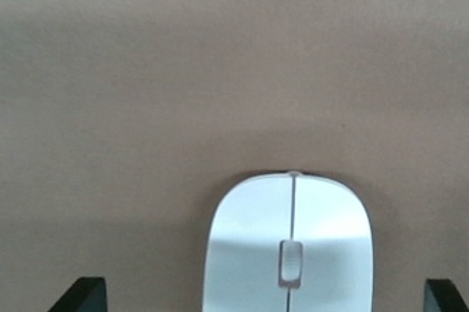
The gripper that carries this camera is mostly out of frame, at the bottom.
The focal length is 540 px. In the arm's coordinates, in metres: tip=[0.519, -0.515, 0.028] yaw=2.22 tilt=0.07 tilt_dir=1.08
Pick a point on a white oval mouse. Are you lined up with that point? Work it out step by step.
White oval mouse: pixel (287, 304)
Where the gripper would land: (266, 294)
Error right in the image ~ 0.007 m
Error up in the image ~ -0.004 m
Image right, in the arm's axes = (cos(yaw), sin(yaw)) = (cos(2.22), sin(2.22)) = (-0.605, 0.797)
Image up, in the arm's axes = (-sin(yaw), cos(yaw)) = (-0.797, -0.605)
Move = error right * image right + error up * image up = 0.007 * (-0.605, 0.797) + (-0.004) * (-0.797, -0.605) = (-0.001, 0.008) m
Goal = tip + move = (0.519, -0.515) + (-0.001, 0.008) = (0.518, -0.507) m
Distance to move = sqrt((-0.001)**2 + 0.008**2) = 0.008 m
Lined up (within 0.02 m)? 0.008 < 0.02, so yes
